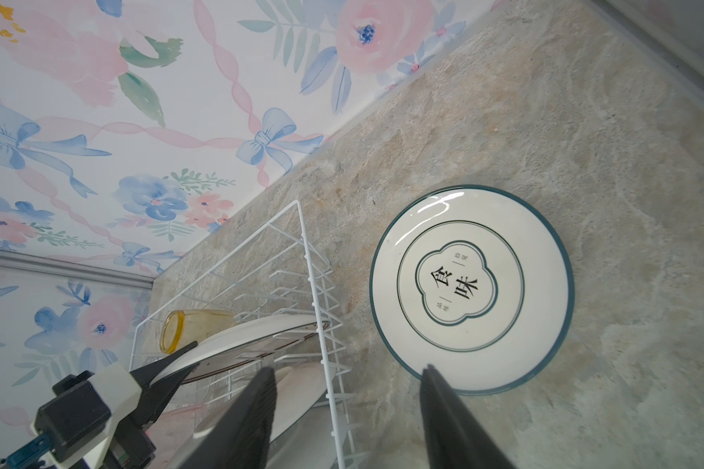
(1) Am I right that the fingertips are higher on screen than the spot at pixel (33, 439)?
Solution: yes
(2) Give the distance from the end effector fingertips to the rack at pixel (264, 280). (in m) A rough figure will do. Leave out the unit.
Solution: 0.45
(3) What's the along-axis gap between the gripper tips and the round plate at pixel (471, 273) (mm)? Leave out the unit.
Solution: 176
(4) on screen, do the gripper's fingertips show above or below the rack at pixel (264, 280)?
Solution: below
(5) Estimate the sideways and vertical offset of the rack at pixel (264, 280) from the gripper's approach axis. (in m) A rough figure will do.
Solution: left by 0.15 / down by 0.23
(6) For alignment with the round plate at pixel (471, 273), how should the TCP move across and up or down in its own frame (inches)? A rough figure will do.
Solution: right by 5 / down by 3
